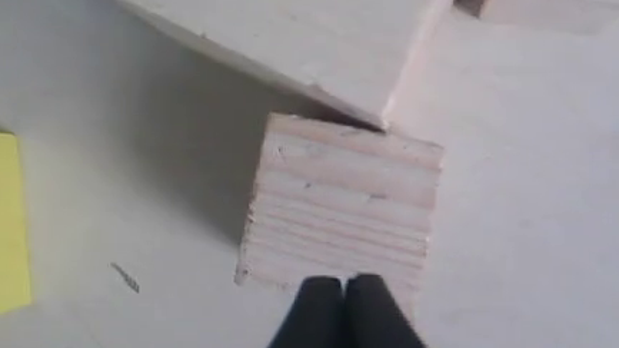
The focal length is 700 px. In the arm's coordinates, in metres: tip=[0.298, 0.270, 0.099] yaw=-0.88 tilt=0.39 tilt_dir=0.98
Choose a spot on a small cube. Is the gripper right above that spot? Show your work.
Small cube: pixel (345, 195)
Spot straight below the gripper: (365, 262)
Gap right in the picture ≈ -0.006 m
Gap up in the picture ≈ 0.018 m
Picture right, in the arm's axes = (cos(yaw), sin(yaw)) = (cos(-0.88), sin(-0.88)) = (0.637, -0.771)
Picture up, in the arm's axes = (-sin(yaw), cos(yaw)) = (0.771, 0.637)
Move = gap right × picture right + gap up × picture up = -0.006 × (0.637, -0.771) + 0.018 × (0.771, 0.637) = (0.010, 0.016) m
Goal = tip + move = (0.298, 0.270) + (0.010, 0.016) = (0.308, 0.286) m
Length of the move = √(0.010² + 0.016²) = 0.019 m
Lined up (within 0.02 m)? 0.019 < 0.02, so yes
